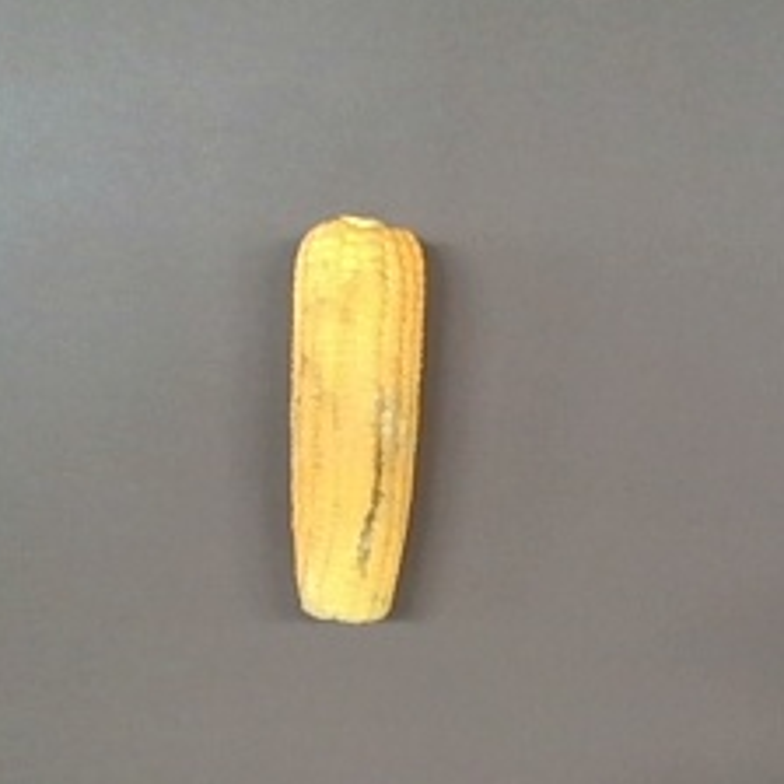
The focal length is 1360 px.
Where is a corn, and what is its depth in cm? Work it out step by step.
Location: (362, 278)
Edge pixels: (357, 218), (357, 621)
Apparent span = 621 - 218 = 403 px
Physical span ≈ 15.3 cm
Distance from the camera = focal length · physical span / apparent span = 1360 · 15.3 / 403 = 51.6 cm
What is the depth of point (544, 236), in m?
0.536
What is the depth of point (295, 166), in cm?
53.2
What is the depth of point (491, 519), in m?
0.561
